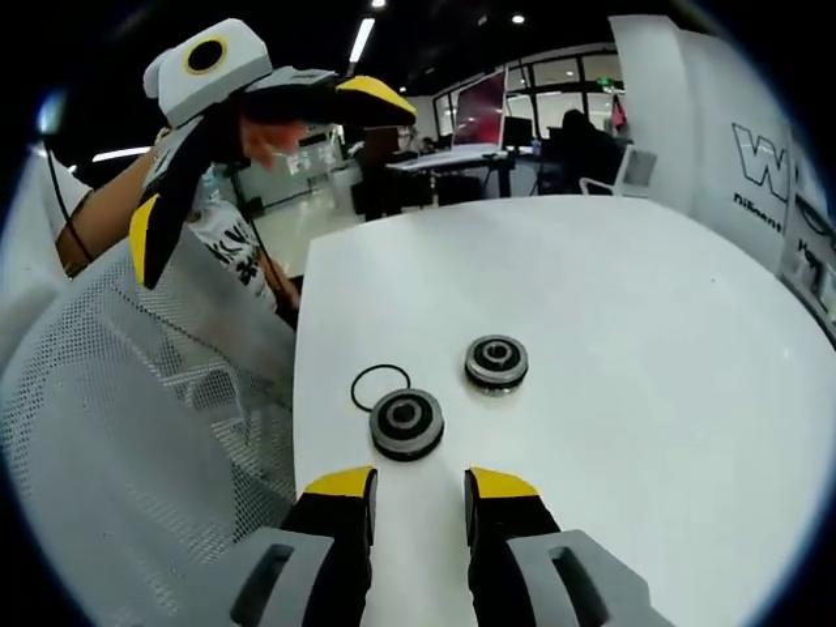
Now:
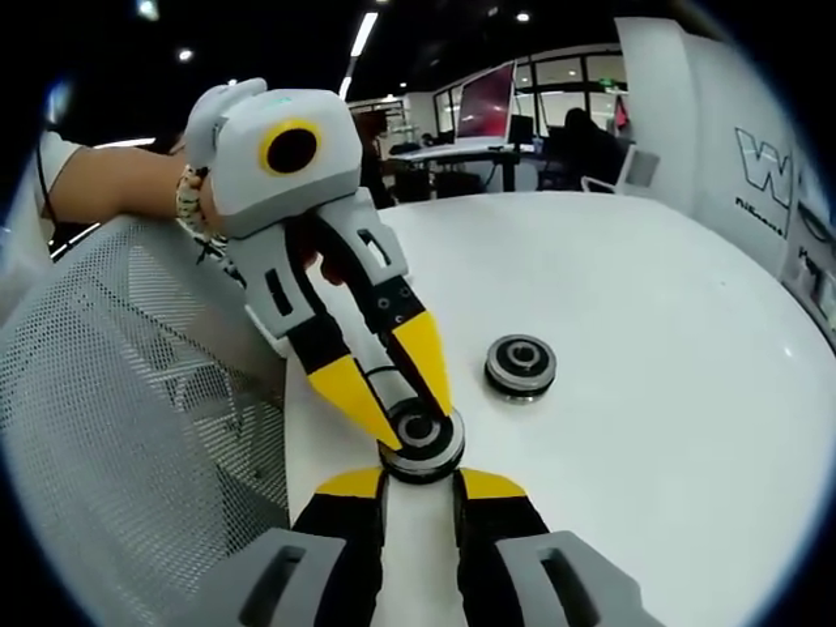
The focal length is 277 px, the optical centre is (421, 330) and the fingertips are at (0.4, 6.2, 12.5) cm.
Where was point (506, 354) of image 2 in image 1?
[481, 353]
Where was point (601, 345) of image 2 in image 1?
[576, 342]
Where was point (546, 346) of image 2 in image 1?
[518, 344]
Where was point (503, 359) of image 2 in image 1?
[479, 357]
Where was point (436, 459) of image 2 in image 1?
[419, 439]
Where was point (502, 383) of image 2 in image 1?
[478, 377]
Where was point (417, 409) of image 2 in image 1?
[402, 398]
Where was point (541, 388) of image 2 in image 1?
[514, 381]
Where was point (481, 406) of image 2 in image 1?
[460, 397]
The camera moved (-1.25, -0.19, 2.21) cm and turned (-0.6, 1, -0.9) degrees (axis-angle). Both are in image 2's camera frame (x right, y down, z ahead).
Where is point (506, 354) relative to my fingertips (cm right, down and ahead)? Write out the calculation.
Match in image 1: (481, 353)
Lens distortion: too large to triangulate
Depth by eye ≈ 14.9 cm
Right of the camera = (x − centre x) × depth / focal length = (506 − 421) × 14.9 / 277 = 4.6 cm
Down from the camera = (y − centre y) × depth / focal length = (354 − 330) × 14.9 / 277 = 1.3 cm
Offset = (right, down, depth) − fingertips = (4.6, 1.3, 14.9) − (0.4, 6.2, 12.5) = (4.2, -4.9, 2.4) cm
Is that point where the fingertips would close? no
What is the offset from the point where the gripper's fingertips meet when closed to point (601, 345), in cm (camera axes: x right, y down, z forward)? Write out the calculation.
Match in image 1: (576, 342)
Lens distortion: too large to triangulate
Depth by eye ≈ 17.0 cm
Right of the camera ≈ 13.0 cm
Down from the camera ≈ 1.1 cm
Offset = (right, down, depth) − fingertips = (13.0, 1.1, 17.0) − (0.4, 6.2, 12.5) = (12.6, -5.1, 4.5) cm
Is that point where the fingertips would close? no
